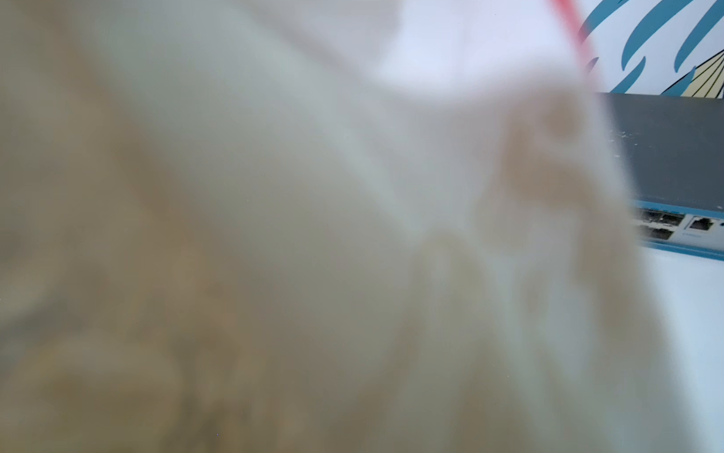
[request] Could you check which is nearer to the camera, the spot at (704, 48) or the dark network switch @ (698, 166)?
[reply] That's the dark network switch @ (698, 166).
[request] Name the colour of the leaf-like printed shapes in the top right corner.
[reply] The leaf-like shapes are blue.
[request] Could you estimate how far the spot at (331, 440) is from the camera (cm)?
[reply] Around 16.1 centimetres.
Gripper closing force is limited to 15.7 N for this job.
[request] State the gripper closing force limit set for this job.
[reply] 15.7 N
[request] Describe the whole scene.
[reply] A blurry, crinkled, translucent whitish material with brownish patches fills most of the view, very close to the camera. At the right edge, part of a dark grey device with a row of ports sits on a white surface. Behind it is a white area with a printed blue pattern.
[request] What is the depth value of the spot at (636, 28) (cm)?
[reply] Depth: 42.5 centimetres.
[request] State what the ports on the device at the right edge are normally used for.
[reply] Plugging in network cables.
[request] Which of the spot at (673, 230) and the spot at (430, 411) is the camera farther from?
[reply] The more distant is the spot at (673, 230).
